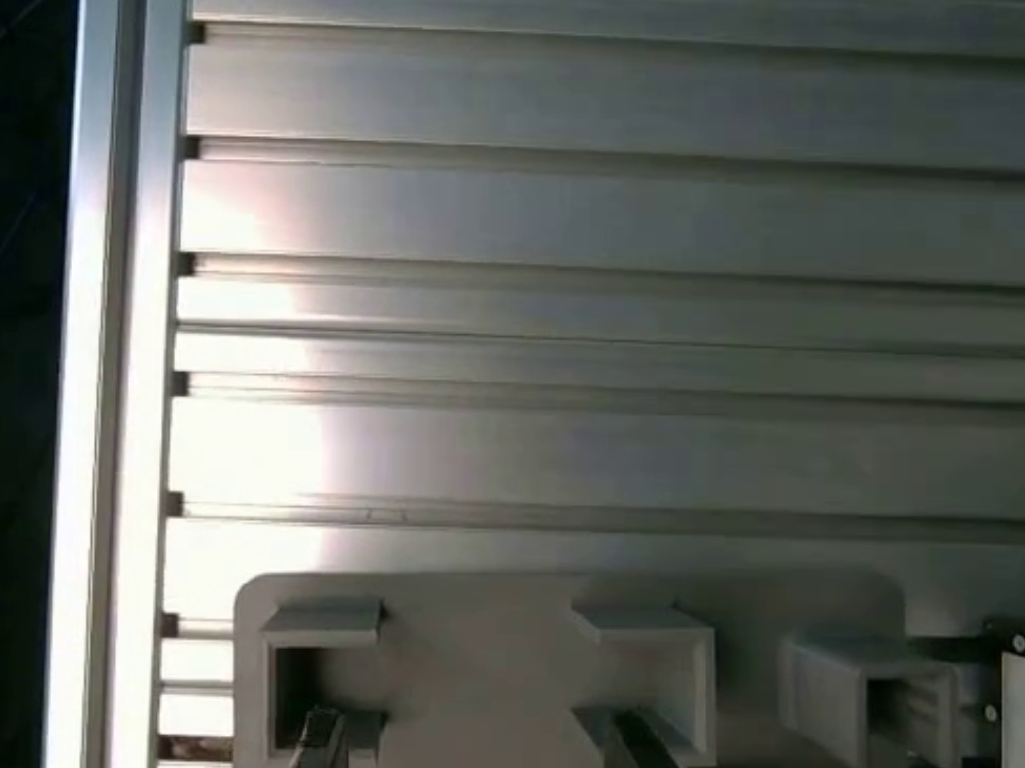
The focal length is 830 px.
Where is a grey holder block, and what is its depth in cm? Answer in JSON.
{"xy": [849, 687], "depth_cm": 23.1}
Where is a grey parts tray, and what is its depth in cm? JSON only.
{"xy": [479, 683], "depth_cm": 26.6}
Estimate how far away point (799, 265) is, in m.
0.279
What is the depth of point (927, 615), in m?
0.274
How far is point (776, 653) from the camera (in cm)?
26.8
